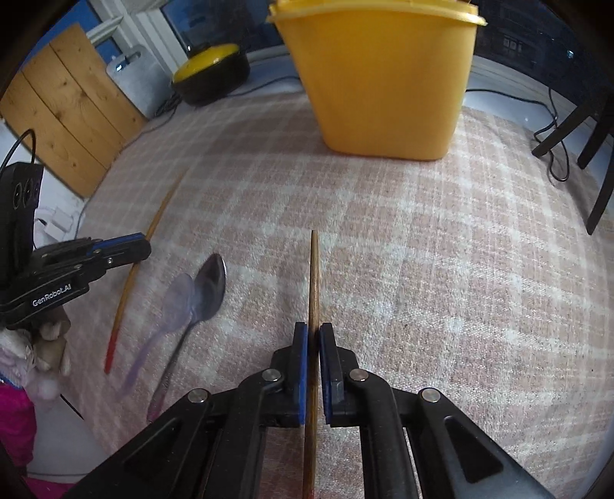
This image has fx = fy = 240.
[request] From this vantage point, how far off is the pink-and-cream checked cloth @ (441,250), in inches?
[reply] It's roughly 5.6 inches from the lens.
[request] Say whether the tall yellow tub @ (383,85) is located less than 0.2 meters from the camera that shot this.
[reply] yes
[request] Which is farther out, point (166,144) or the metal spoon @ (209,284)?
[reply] The farther one is point (166,144).
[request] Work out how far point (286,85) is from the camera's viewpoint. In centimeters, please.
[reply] Estimated at 28.9 centimeters.
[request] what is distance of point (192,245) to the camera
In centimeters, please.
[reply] 19.4 centimeters, roughly.
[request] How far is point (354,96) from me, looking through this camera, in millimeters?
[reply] The depth is 129 millimeters.
